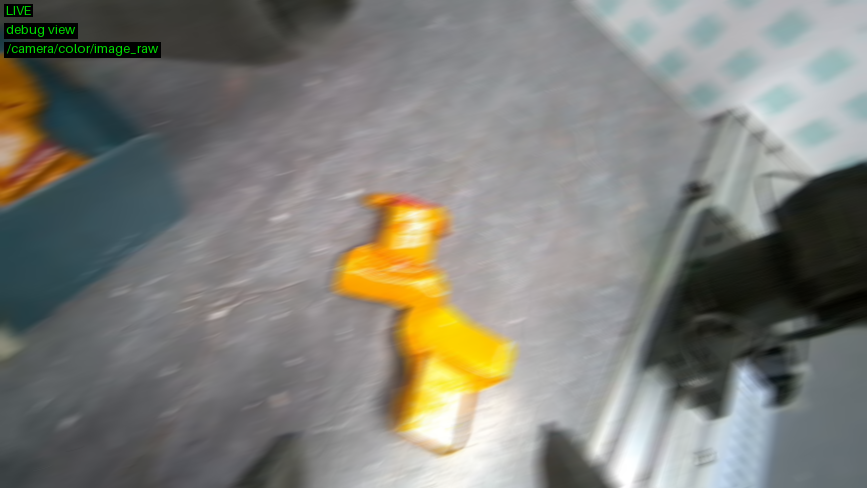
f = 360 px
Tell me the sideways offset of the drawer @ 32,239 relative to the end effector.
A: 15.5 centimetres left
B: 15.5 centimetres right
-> A: 15.5 centimetres left
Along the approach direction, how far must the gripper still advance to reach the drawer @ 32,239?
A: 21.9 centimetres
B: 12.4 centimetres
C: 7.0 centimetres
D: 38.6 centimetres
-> C: 7.0 centimetres
